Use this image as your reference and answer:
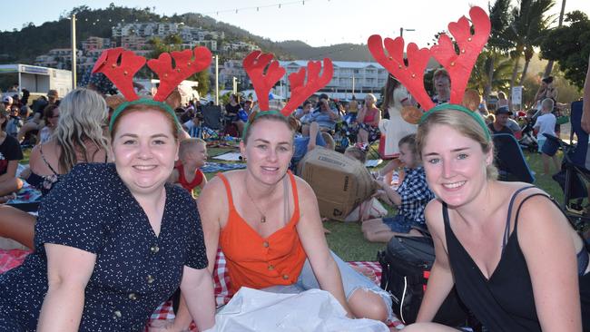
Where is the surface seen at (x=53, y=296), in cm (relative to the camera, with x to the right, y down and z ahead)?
(-88, 47, 178)

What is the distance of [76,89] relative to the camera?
13.4ft

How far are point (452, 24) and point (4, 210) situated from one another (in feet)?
11.1

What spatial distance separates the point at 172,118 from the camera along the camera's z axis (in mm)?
2191

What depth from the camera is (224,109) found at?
2022 centimetres

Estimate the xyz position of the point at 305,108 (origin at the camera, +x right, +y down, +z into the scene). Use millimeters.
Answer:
(321, -1770, 14977)

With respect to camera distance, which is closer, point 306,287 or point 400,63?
point 400,63

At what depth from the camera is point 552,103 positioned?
1170cm

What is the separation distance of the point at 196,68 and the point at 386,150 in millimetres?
5420

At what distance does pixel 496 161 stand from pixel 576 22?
17.8 m

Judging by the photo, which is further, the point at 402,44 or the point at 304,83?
the point at 304,83

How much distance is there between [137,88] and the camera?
17.7ft

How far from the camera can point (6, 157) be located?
5.40 metres

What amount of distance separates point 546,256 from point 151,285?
1564 millimetres

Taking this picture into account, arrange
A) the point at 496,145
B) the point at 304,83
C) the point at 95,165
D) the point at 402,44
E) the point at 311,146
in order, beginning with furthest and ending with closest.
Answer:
1. the point at 311,146
2. the point at 496,145
3. the point at 304,83
4. the point at 402,44
5. the point at 95,165

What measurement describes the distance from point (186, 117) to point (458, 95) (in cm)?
1672

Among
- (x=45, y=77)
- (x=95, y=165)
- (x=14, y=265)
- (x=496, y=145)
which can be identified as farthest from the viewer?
(x=45, y=77)

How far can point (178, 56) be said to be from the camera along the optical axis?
8.13 ft

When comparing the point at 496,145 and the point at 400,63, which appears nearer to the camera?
the point at 400,63

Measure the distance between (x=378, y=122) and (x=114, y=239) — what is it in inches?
433

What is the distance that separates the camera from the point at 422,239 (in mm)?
3588

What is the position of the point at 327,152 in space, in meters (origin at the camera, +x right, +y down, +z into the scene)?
(0.41, -0.17, 6.20)

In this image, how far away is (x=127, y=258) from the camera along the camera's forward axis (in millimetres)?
1974
